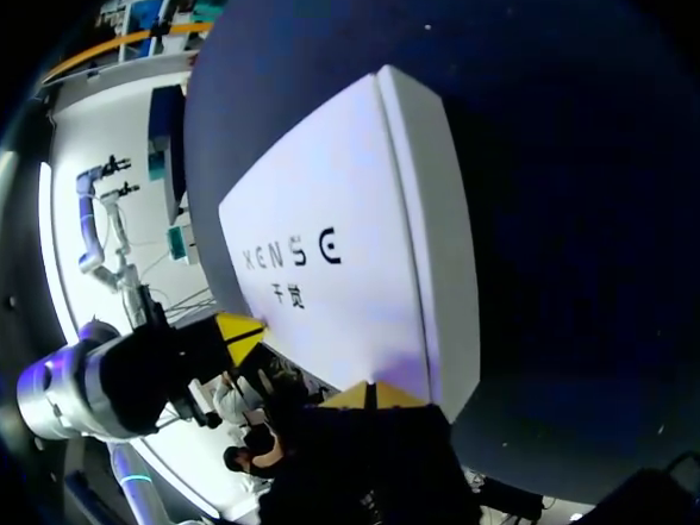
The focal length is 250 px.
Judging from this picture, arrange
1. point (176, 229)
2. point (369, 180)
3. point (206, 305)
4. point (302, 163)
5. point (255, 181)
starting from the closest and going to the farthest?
point (369, 180) → point (302, 163) → point (255, 181) → point (206, 305) → point (176, 229)

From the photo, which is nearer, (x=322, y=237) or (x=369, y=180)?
(x=369, y=180)

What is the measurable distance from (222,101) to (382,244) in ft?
1.191

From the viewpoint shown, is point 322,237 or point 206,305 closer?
point 322,237

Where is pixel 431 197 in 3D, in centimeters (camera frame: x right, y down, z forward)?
(2.4, -2.0, 7.1)

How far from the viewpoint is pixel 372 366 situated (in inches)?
3.98

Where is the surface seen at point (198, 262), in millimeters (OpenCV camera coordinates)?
(-1726, -37, 2463)

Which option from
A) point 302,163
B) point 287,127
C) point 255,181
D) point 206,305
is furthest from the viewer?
point 206,305

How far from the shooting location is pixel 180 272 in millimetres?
2501

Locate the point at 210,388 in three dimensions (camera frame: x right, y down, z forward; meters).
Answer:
(-1.845, 1.561, 2.549)

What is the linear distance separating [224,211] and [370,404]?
7.70 inches

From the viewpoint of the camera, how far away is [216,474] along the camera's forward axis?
7.163 feet

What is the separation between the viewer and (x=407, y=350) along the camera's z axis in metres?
0.083

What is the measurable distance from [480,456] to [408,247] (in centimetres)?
16.0

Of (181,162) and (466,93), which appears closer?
(466,93)

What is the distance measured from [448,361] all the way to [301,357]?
0.359ft

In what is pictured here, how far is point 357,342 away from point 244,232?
0.382 ft

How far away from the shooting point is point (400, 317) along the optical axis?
8.1 centimetres

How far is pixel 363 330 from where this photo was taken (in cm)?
9.8

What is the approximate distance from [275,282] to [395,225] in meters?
0.100

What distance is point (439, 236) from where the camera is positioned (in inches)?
2.91

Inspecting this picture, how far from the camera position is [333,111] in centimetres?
7.4

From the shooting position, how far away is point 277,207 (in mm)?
118
